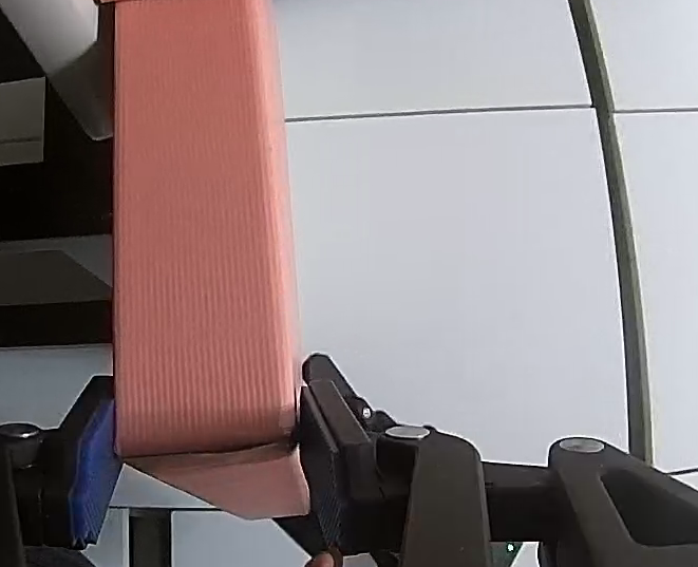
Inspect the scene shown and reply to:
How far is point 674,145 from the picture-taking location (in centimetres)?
75.5

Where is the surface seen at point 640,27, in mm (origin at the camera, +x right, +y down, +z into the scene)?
(320, -261, 776)

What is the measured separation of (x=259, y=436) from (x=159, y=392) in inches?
0.78

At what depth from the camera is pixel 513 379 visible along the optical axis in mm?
708

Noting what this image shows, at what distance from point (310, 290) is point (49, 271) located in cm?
24.6

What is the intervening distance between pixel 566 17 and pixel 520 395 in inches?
15.14

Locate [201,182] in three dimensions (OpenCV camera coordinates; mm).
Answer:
(-29, -20, 152)

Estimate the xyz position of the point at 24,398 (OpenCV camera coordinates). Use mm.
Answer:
(-305, 115, 707)

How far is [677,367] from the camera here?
0.719 metres

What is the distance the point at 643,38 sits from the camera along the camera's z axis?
0.774 m

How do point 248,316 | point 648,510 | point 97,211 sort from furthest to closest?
point 97,211 > point 248,316 > point 648,510

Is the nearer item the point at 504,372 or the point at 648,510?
the point at 648,510

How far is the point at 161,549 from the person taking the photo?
2.216 feet

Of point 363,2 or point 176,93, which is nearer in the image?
point 176,93

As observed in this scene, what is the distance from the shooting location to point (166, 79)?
0.520 ft

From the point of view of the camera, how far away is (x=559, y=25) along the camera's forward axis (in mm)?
769

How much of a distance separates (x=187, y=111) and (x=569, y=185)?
2.088ft

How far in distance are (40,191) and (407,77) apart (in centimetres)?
46.6

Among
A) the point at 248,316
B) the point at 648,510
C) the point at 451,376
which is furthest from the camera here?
the point at 451,376

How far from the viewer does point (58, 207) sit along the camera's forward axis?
0.362m

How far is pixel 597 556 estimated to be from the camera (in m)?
0.077

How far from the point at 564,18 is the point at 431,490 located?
2.522 feet
